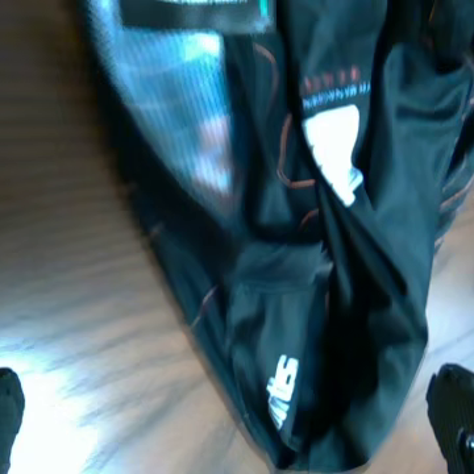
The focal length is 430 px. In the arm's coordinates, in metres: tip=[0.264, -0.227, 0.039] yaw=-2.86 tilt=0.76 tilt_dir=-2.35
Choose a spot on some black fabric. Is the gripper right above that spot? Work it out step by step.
Black fabric: at (295, 248)
Spot straight below the gripper: (122, 330)
Offset right in the picture ≈ 0.067 m
Offset up in the picture ≈ 0.022 m
Picture right, in the arm's axes = (cos(yaw), sin(yaw)) = (cos(-2.86), sin(-2.86)) = (-0.961, -0.278)
Picture up, in the arm's axes = (-sin(yaw), cos(yaw)) = (0.278, -0.961)
Move = offset right × picture right + offset up × picture up = 0.067 × (-0.961, -0.278) + 0.022 × (0.278, -0.961) = (-0.058, -0.040) m
Goal = tip + move = (0.264, -0.227) + (-0.058, -0.040) = (0.206, -0.267) m
Length of the move = √((-0.058)² + (-0.040)²) = 0.070 m
Lined up (within 0.02 m)? 0.070 ≥ 0.02, so no
